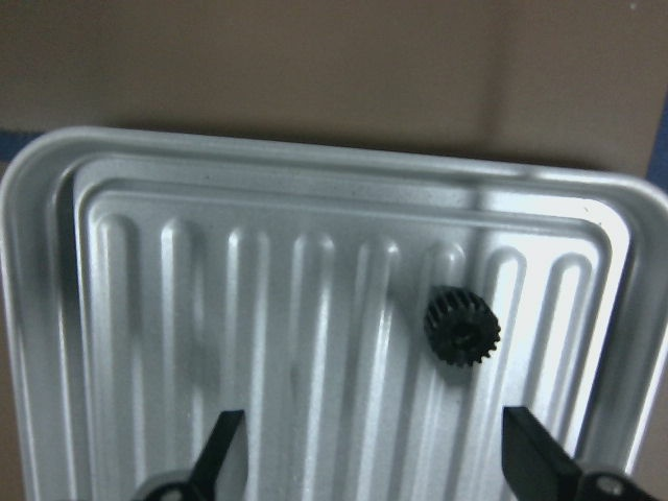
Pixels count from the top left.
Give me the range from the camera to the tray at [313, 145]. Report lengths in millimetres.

146

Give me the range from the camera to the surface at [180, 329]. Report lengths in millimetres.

160

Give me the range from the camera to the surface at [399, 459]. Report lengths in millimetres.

172

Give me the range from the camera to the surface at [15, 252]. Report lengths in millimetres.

145

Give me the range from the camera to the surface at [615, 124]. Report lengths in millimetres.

145

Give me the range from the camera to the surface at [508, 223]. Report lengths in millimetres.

150

